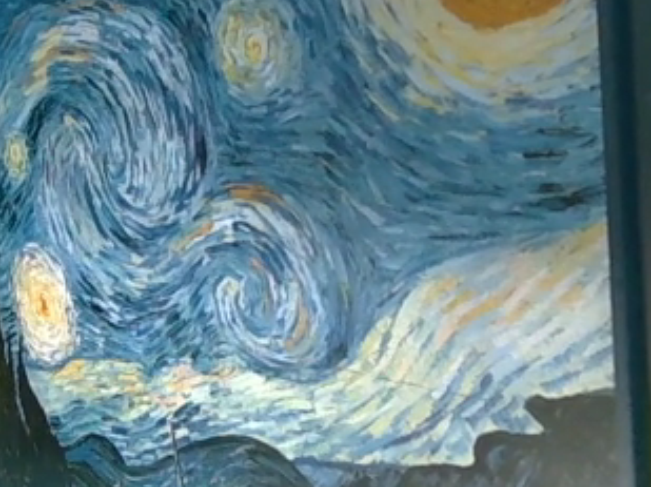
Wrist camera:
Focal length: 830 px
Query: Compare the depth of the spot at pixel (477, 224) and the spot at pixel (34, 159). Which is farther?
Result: The spot at pixel (34, 159)
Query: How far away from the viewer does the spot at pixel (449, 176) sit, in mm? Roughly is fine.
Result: Around 92 millimetres
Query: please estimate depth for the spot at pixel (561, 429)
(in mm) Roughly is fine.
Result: Around 88 millimetres
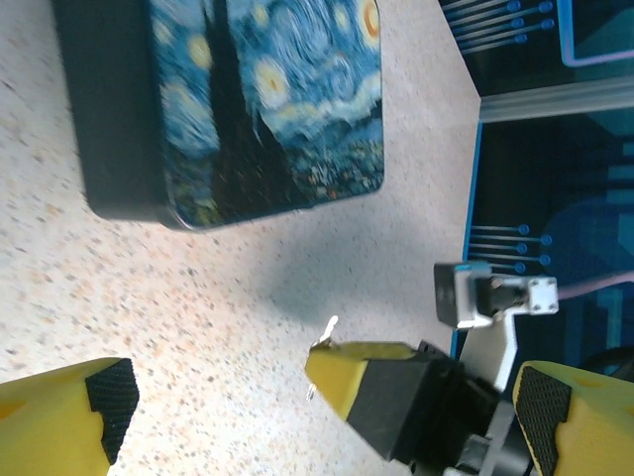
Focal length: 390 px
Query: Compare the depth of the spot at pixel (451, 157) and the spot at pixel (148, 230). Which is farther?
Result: The spot at pixel (451, 157)
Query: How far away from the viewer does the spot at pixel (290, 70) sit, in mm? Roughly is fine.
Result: Around 188 millimetres
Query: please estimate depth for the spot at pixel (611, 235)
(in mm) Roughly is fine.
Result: Around 648 millimetres
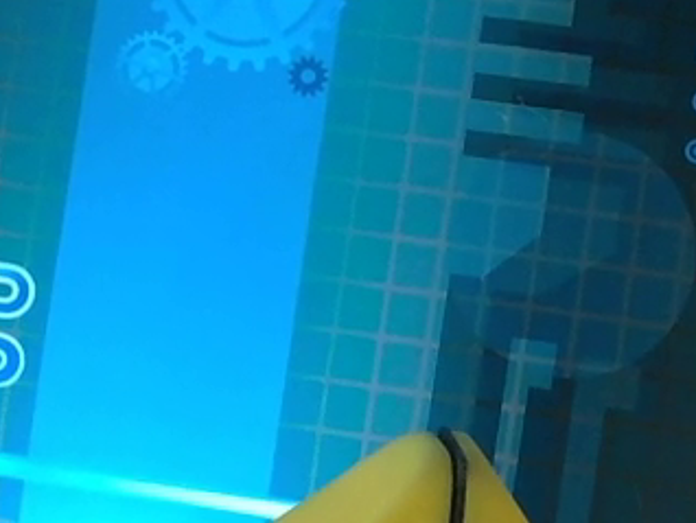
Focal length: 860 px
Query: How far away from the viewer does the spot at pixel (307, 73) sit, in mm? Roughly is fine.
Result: Around 671 millimetres
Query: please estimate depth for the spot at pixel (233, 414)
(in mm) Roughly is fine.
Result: Around 646 millimetres
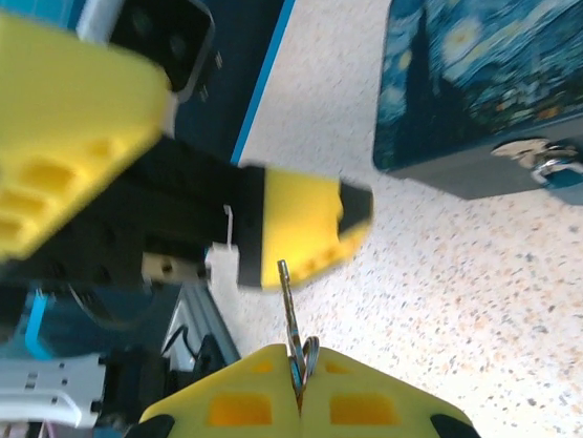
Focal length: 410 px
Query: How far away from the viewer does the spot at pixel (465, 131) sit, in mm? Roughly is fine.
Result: Around 189 millimetres
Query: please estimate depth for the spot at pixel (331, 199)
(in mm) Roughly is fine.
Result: Around 169 millimetres
